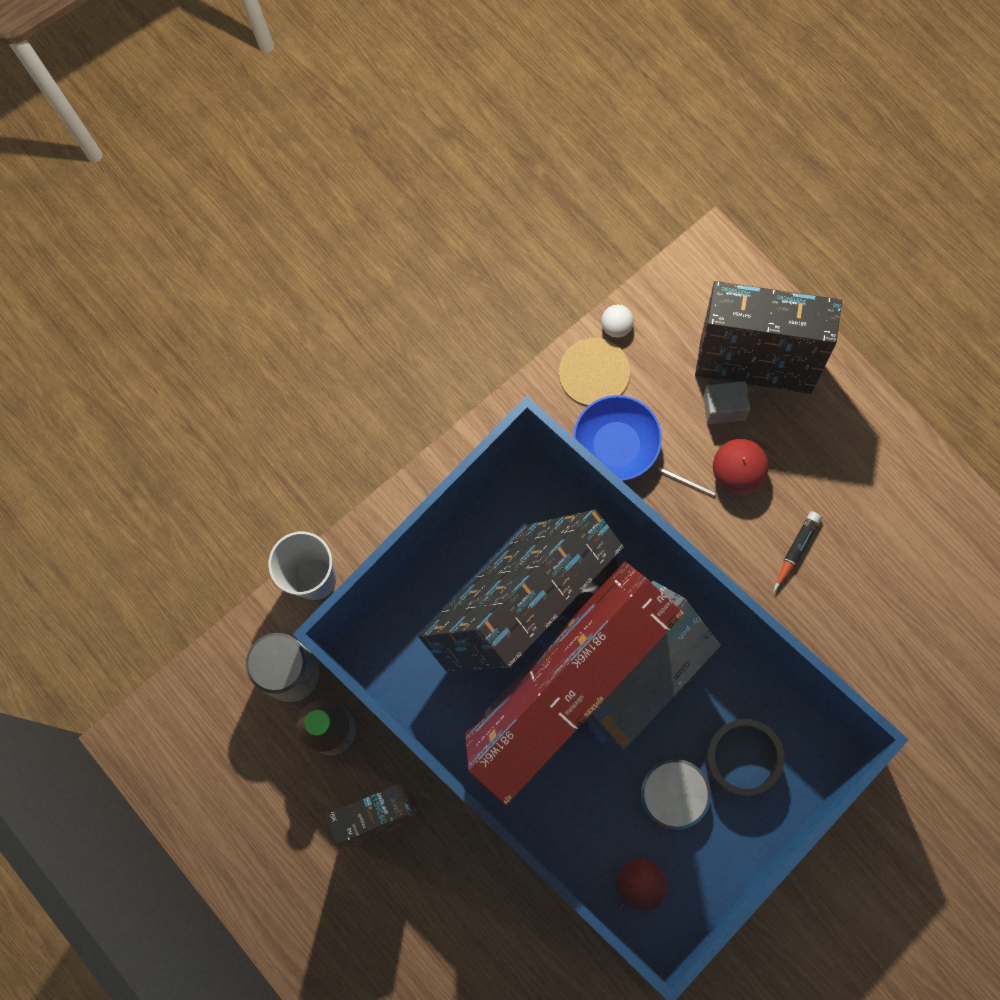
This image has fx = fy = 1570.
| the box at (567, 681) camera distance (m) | 1.66 |
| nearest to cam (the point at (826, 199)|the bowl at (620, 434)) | bowl at (620, 434) |
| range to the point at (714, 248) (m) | 2.11 |
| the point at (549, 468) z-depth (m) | 2.05 |
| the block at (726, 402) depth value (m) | 2.01 |
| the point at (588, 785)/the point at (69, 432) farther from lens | point at (69, 432) |
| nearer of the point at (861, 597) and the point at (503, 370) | point at (861, 597) |
